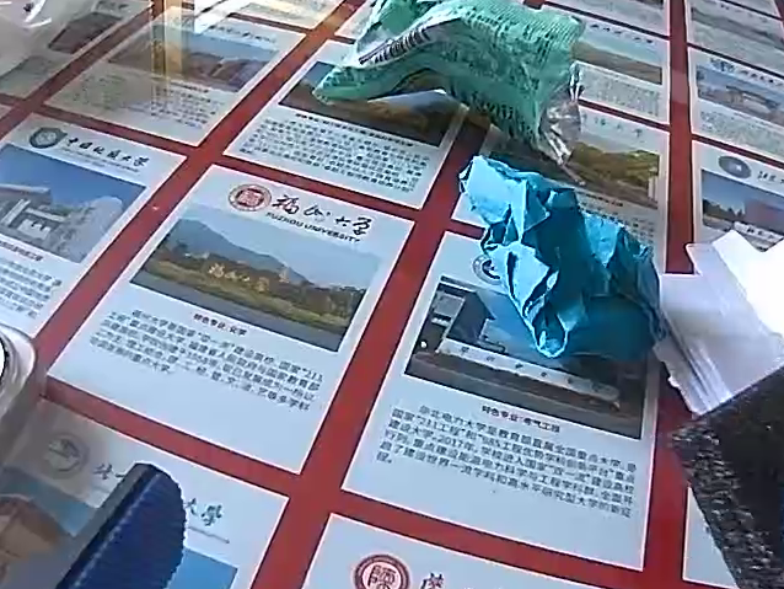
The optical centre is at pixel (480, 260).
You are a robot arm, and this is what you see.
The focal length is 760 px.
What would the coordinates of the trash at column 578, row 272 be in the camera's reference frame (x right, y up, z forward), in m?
(0.022, -0.004, 0.187)
